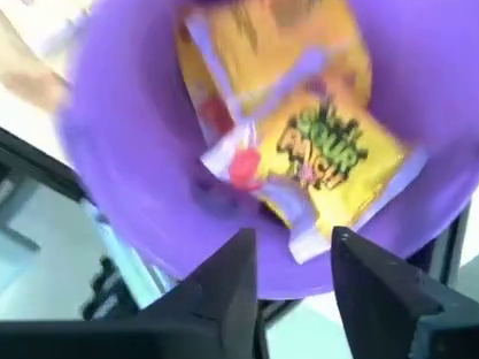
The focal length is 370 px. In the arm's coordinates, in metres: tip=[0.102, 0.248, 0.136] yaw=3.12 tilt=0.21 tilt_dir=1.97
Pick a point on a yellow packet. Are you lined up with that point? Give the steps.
Yellow packet: pixel (315, 157)
Spot straight below the gripper: (263, 88)
Error right in the image ~ 0.016 m
Error up in the image ~ -0.002 m
Image right, in the arm's axes = (cos(yaw), sin(yaw)) = (cos(3.12), sin(3.12)) = (-1.000, 0.022)
Image up, in the arm's axes = (-sin(yaw), cos(yaw)) = (-0.022, -1.000)
Move = error right * image right + error up * image up = 0.016 * (-1.000, 0.022) + (-0.002) * (-0.022, -1.000) = (-0.016, 0.002) m
Goal = tip + move = (0.102, 0.248) + (-0.016, 0.002) = (0.086, 0.250) m
Distance to move = sqrt((-0.016)**2 + 0.002**2) = 0.016 m
Lined up (within 0.02 m)? 0.016 < 0.02, so yes
